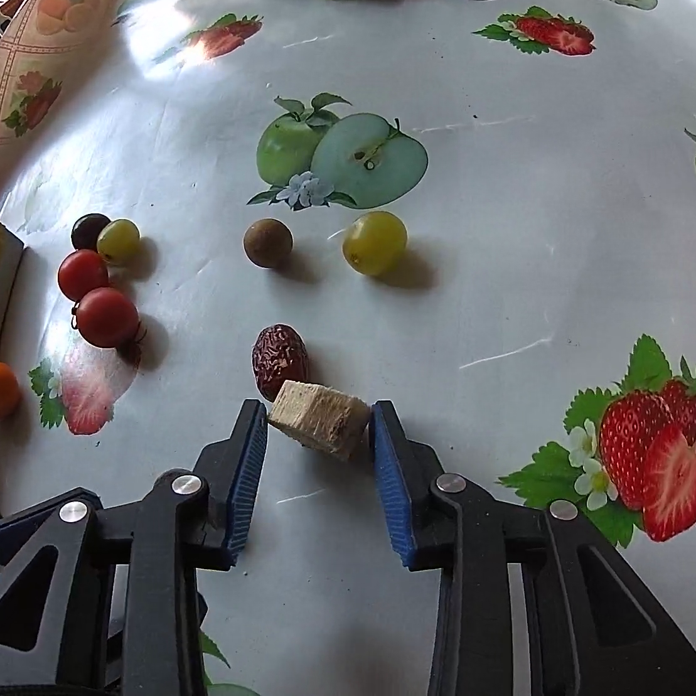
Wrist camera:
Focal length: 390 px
If x runs from the photo's left edge rightward, is the green grape at (x=374, y=243)'s x minus the brown longan at (x=268, y=245)'s x positive?
Answer:
yes
Which side of the green grape at (x=374, y=243) needs a block so the brown longan at (x=268, y=245) can't slide sideways into it, right or left, from the camera's view?
Answer:
left
